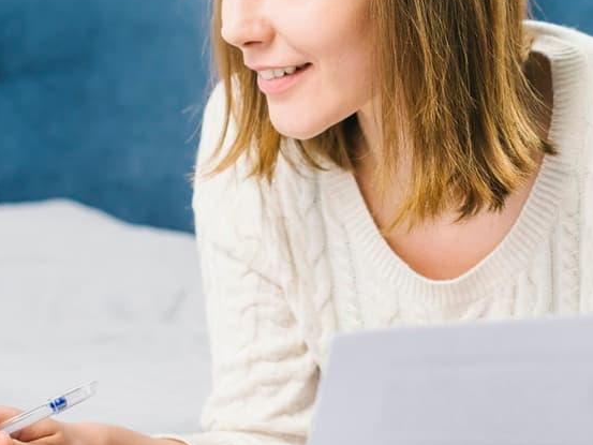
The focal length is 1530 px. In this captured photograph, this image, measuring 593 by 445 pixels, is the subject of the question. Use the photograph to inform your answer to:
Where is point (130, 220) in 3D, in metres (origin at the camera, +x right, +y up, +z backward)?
(-0.24, 0.00, -2.20)

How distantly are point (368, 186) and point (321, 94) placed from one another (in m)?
0.16

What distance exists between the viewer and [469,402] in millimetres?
789

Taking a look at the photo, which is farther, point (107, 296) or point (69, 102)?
point (69, 102)

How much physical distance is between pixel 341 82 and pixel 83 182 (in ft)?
3.66

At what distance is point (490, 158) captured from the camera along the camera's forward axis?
1.14 metres

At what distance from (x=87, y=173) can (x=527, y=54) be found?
109 cm

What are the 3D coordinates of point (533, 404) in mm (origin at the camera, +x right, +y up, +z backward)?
(124, -95, -800)

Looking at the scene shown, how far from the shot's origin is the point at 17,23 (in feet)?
7.05

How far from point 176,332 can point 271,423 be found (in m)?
0.57

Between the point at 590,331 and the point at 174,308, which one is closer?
the point at 590,331

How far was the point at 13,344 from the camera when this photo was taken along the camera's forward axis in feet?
5.58

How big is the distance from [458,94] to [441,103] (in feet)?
0.05

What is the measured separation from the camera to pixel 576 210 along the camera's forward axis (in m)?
1.17

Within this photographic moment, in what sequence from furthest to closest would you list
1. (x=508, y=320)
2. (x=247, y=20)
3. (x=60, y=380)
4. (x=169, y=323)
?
(x=169, y=323)
(x=60, y=380)
(x=247, y=20)
(x=508, y=320)

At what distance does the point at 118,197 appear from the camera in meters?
2.19

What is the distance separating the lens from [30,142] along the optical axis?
84.8 inches

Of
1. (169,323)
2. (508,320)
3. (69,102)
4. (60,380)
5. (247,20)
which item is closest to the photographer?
(508,320)

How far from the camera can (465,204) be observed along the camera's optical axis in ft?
3.85

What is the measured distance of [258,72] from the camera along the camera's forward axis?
1.14 meters

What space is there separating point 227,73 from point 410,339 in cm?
54

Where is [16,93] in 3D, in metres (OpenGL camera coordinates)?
(-0.39, 0.18, -2.16)

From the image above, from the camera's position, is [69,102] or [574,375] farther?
[69,102]
